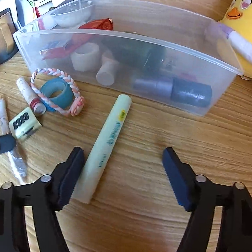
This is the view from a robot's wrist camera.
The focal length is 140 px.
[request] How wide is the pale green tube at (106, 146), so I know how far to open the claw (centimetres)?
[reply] Roughly 1.6 centimeters.
